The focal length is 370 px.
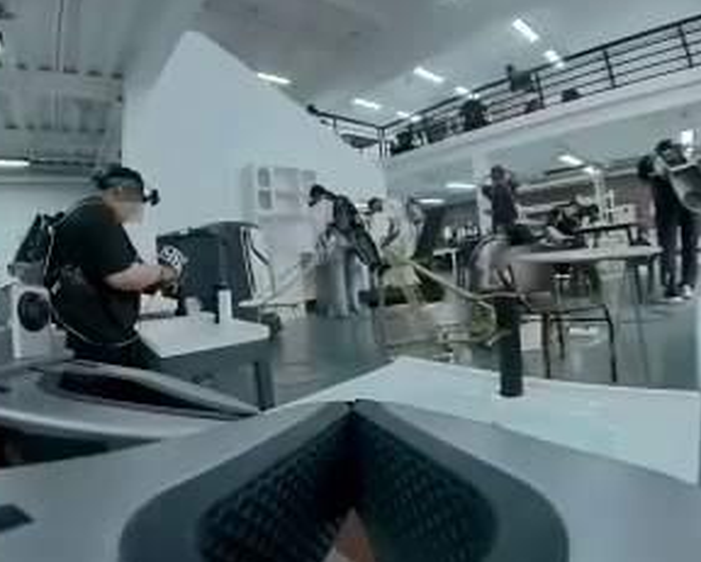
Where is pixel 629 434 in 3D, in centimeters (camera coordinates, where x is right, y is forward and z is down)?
(35.9, 40.5, 21.2)

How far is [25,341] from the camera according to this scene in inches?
4.93

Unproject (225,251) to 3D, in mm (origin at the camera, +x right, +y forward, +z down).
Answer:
(-1025, 2906, -224)

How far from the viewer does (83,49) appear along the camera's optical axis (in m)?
2.343

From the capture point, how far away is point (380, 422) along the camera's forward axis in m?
0.099

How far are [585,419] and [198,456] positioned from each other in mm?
570

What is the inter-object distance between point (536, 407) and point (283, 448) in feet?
1.898

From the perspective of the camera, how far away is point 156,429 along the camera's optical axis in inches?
3.78

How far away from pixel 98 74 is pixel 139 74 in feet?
2.118

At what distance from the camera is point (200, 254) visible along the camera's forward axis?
2.917m

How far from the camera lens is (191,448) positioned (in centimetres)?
7.6

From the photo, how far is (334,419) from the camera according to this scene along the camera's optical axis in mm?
103

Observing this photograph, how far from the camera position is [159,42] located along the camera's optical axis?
2168 millimetres

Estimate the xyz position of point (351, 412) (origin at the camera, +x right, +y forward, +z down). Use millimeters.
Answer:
(0, 107, 39)

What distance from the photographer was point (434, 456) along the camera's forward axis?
0.256ft
